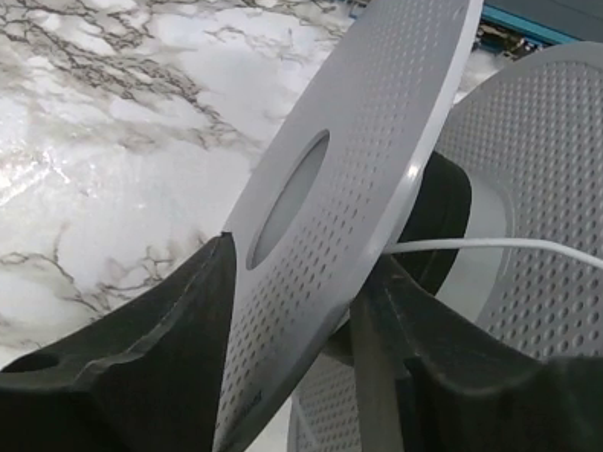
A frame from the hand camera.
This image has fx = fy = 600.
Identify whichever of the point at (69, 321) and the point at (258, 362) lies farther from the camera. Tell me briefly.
I'd go with the point at (69, 321).
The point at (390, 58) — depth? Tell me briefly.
Roughly 15.8 cm.
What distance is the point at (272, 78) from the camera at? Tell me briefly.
Close to 30.8 cm.
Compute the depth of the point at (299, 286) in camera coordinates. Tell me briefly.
13.7 cm or so.
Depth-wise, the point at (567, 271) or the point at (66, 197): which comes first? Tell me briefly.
The point at (567, 271) is nearer.
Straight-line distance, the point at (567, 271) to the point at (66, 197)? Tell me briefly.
About 22.1 cm, straight-line.
